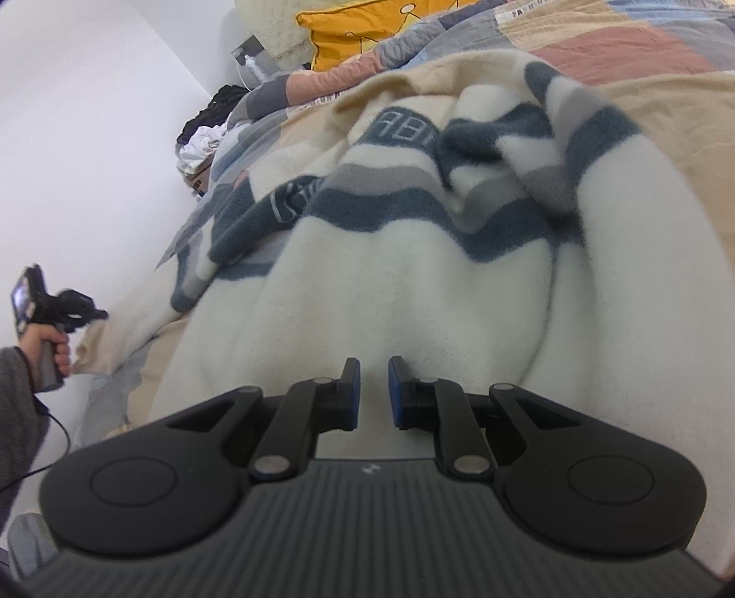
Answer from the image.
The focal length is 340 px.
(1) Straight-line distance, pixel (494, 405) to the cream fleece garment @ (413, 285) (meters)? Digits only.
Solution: 0.099
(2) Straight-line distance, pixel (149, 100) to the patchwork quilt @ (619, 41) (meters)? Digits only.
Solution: 1.653
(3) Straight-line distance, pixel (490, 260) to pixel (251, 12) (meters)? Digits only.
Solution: 1.447
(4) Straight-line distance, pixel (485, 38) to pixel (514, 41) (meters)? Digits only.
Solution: 0.079
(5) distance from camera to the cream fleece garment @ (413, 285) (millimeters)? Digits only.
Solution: 176
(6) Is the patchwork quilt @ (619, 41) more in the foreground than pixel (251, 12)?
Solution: Yes
